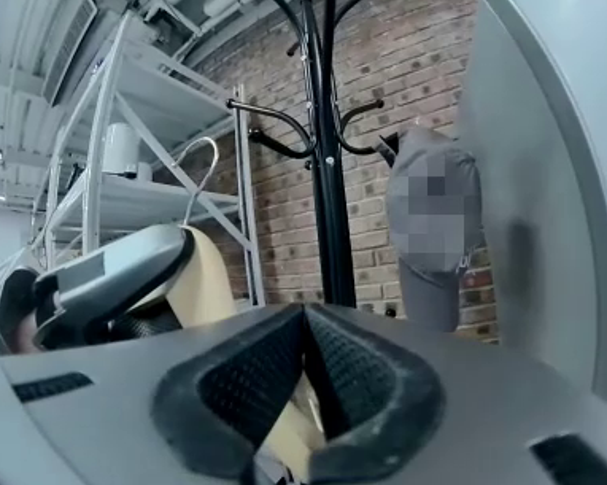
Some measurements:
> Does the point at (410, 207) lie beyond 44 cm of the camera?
No
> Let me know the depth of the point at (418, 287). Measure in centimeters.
28.7 cm
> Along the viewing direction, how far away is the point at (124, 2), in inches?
32.2 in
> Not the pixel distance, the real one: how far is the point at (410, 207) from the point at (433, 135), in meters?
0.098 m
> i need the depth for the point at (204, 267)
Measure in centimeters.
13.0 cm
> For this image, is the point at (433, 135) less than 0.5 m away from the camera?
Yes
